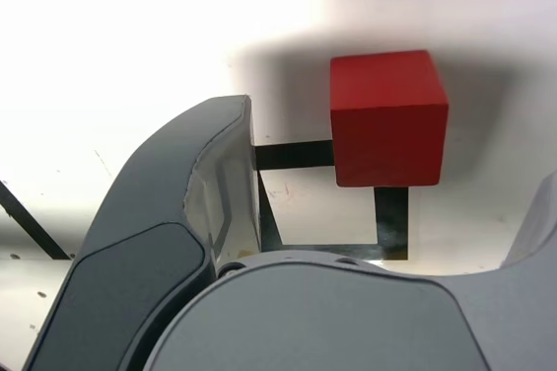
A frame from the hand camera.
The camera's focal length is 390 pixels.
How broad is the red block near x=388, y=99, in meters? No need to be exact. 0.04 meters
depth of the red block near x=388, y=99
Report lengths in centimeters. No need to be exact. 13 centimeters
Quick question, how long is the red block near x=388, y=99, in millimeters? 55 millimeters
